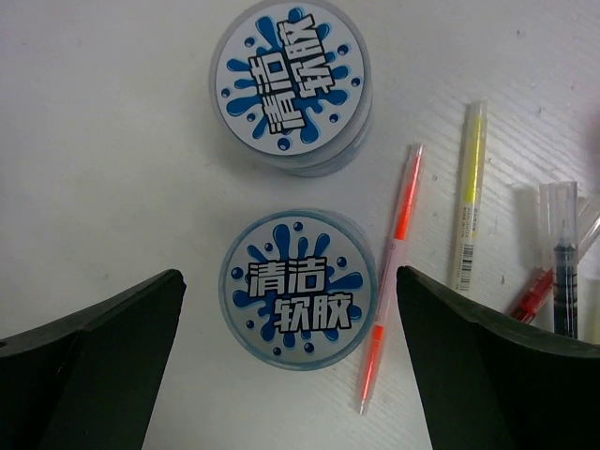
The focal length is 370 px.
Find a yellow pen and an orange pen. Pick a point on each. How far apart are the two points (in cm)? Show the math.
Yellow pen: pixel (470, 192), depth: about 19.2 cm
Orange pen: pixel (397, 252), depth: about 20.0 cm
Offset across the image: about 4.8 cm
Depth offset = 20.0 - 19.2 = 0.8 cm
Distance = sqrt(offset across the image^2 + depth offset^2) = sqrt(4.8^2 + 0.8^2) = 4.9 cm
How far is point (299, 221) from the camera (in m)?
0.143
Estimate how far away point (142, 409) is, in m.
0.110
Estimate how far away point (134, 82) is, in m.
0.225
